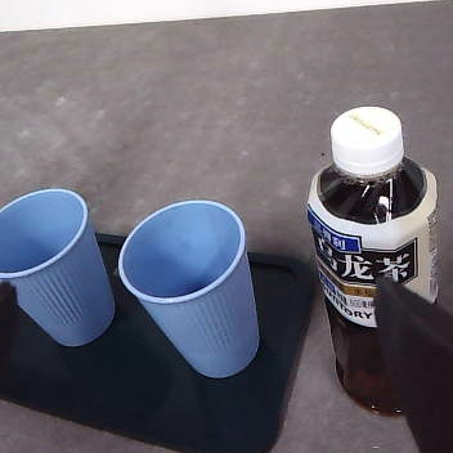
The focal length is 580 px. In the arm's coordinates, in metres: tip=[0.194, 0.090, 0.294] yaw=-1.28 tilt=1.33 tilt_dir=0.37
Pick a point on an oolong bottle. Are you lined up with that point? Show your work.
Oolong bottle: pixel (371, 256)
Where the gripper would land, going straight down: below the picture
Offset right in the picture ≈ 0.047 m
Offset up in the picture ≈ 0.108 m
Picture right, in the arm's axes = (cos(yaw), sin(yaw)) = (cos(-1.28), sin(-1.28)) = (0.287, -0.958)
Picture up, in the arm's axes = (-sin(yaw), cos(yaw)) = (0.958, 0.287)
Move = offset right × picture right + offset up × picture up = 0.047 × (0.287, -0.958) + 0.108 × (0.958, 0.287) = (0.117, -0.014) m
New position = tip + move = (0.194, 0.090) + (0.117, -0.014) = (0.311, 0.076) m
Length of the move = √(0.117² + (-0.014)²) = 0.118 m
Lined up (within 0.02 m)? 0.118 ≥ 0.02, so no
